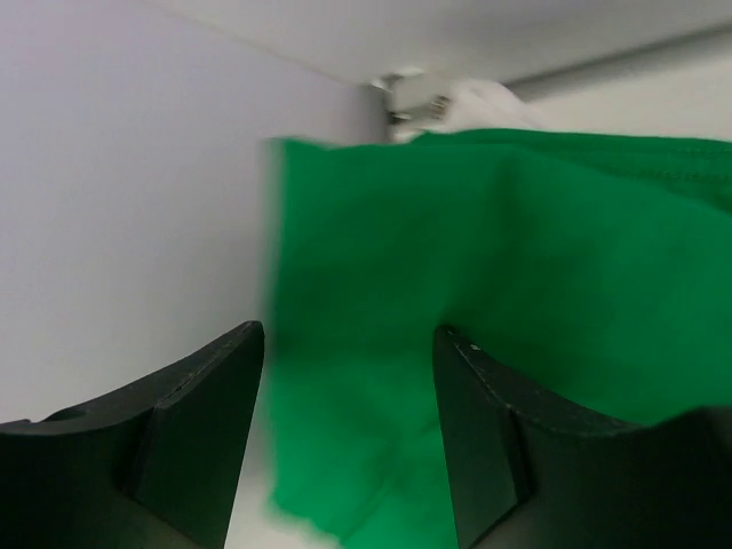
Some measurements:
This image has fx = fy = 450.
Input: What's the straight distance from the metal fitting near (411, 98) over to the green t-shirt near (516, 251) in m? Leave out the unit.
Output: 0.184
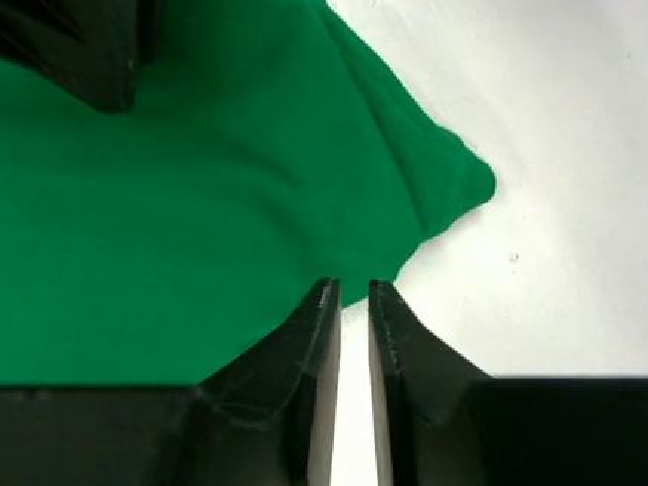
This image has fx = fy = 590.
Input: What's the straight distance from pixel (233, 348) over to pixel (126, 270) in m? Leave out the unit.
Output: 0.044
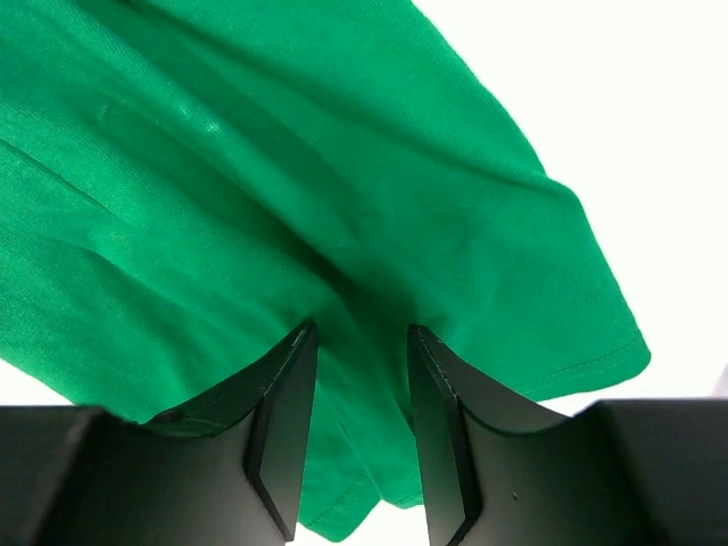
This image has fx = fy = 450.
Input: What's the straight distance from the green cloth near (229, 193) over to pixel (146, 284) in m? Leave out the unit.
Output: 0.038
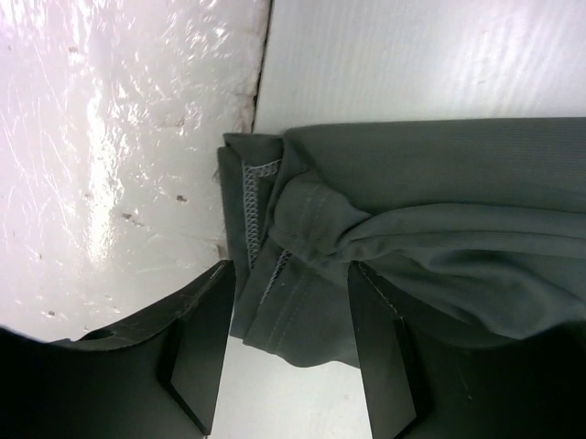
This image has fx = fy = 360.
Input: What's the straight distance from the stitched hem near (294, 302) over to pixel (389, 202) in m? Leave out the unit.
Output: 0.073
